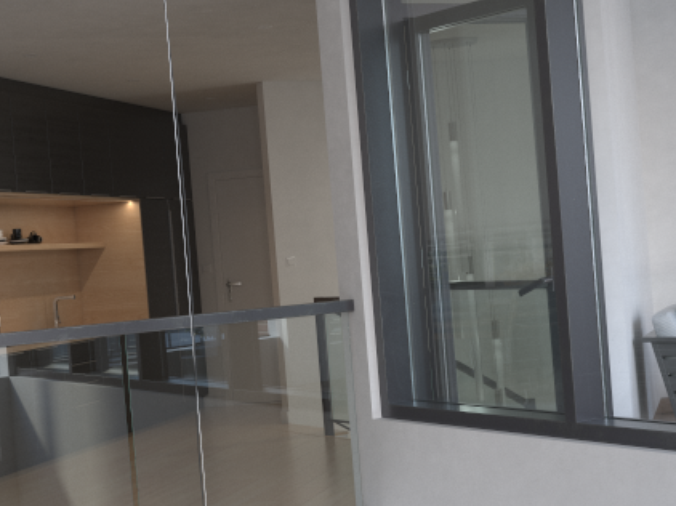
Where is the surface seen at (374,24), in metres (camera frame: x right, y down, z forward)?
(0.15, -0.94, 5.90)

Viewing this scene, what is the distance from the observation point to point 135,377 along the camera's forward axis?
5490 millimetres

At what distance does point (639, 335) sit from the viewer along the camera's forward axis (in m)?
4.66

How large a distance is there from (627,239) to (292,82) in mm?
6887

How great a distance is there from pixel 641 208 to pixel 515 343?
88cm

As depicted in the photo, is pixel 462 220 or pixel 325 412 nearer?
pixel 462 220

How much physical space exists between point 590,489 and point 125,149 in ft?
25.2

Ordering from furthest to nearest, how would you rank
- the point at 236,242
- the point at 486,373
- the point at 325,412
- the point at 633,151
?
the point at 236,242, the point at 325,412, the point at 486,373, the point at 633,151

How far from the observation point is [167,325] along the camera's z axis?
5543mm

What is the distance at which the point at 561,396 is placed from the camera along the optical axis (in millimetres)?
5045

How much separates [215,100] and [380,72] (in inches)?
254

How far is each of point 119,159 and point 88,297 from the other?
1.26 m

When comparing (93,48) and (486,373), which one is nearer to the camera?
(486,373)

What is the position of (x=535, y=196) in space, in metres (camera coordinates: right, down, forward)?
(0.71, -0.20, 5.10)

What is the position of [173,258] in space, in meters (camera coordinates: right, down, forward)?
(-1.43, 0.05, 12.47)

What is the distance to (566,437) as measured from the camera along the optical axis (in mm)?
4834

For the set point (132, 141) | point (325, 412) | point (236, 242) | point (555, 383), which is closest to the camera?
point (555, 383)

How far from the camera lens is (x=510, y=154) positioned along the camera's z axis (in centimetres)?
522

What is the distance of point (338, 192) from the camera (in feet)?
19.7

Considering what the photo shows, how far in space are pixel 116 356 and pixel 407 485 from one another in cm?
127

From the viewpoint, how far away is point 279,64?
407 inches

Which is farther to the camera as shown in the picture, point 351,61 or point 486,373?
point 351,61

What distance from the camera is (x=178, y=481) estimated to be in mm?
5562
